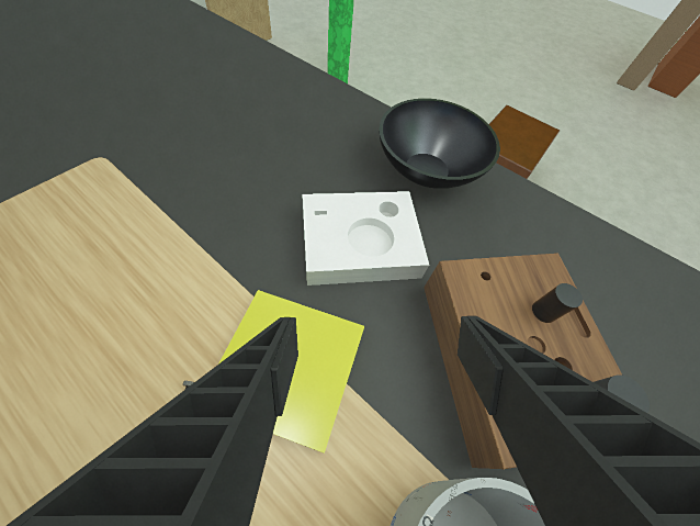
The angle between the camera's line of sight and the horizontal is 59°.
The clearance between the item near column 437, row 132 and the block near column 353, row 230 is 1.4 centimetres.
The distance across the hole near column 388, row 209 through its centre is 2.2 centimetres.
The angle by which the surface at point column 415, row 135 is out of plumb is 46°.
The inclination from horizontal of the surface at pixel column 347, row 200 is 0°.
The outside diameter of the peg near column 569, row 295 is 2.1 centimetres.
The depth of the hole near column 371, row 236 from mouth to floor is 1.2 centimetres.
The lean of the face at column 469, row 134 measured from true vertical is 34°.
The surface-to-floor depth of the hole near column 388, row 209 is 1.9 centimetres.
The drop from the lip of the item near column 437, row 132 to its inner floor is 5.1 centimetres.
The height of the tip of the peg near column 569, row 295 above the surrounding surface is 3.3 centimetres.
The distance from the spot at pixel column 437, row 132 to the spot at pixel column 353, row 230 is 20.1 centimetres.
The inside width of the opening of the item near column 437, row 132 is 13.6 centimetres.
